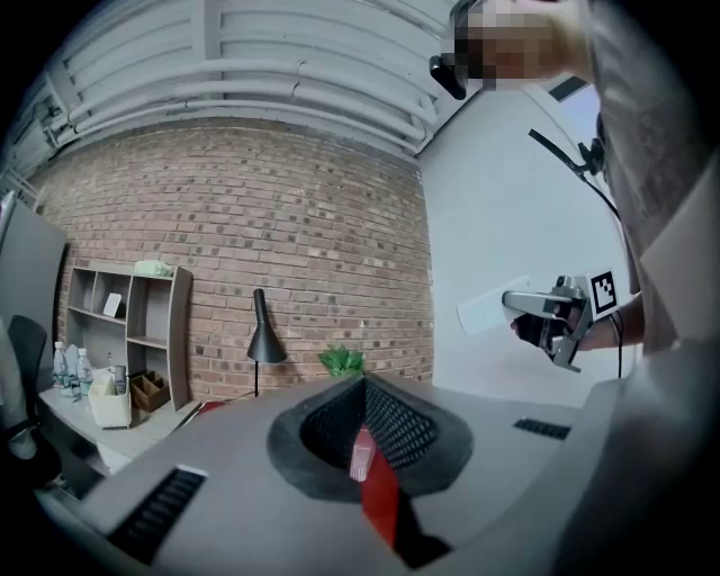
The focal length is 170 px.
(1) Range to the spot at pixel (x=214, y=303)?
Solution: 65.4 centimetres
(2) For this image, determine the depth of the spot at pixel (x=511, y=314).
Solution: 21.7 centimetres
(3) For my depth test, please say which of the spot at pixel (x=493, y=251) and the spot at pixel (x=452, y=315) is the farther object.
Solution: the spot at pixel (x=452, y=315)
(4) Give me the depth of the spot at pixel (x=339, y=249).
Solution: 92.8 centimetres
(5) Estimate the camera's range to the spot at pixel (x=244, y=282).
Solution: 72.2 centimetres
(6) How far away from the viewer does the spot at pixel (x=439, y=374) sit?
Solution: 101.1 centimetres
